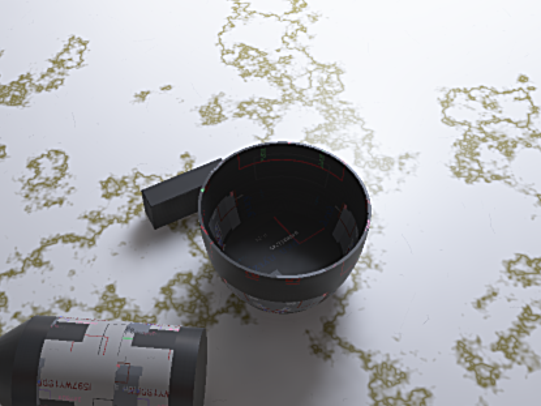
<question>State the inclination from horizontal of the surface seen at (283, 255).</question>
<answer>0 degrees</answer>
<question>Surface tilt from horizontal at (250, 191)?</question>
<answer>76 degrees</answer>
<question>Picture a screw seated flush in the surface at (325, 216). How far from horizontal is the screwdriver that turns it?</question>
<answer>20 degrees</answer>
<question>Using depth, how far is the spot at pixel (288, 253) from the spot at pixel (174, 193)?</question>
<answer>10.1cm</answer>
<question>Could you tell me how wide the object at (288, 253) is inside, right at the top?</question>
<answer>11.6cm</answer>
